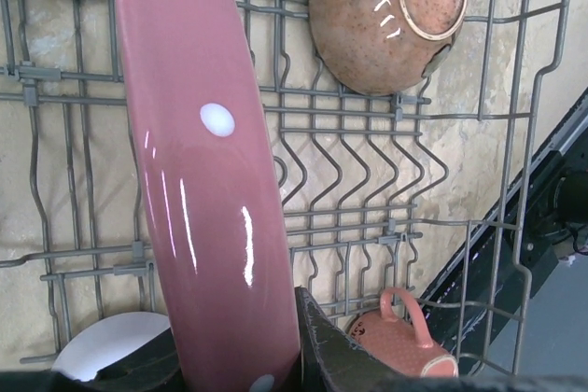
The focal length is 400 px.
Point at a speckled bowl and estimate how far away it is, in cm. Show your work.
Pixel: (383, 39)
Opposite edges: (316, 47), (451, 47)
Apparent size = 451 - 316 = 135 px
Physical size ~ 10.1 cm
Distance = focal length * physical size / apparent size = 400 * 10.1 / 135 = 29.9 cm
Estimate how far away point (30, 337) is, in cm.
28.0
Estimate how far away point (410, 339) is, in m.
0.35
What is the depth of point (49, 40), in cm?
25.1
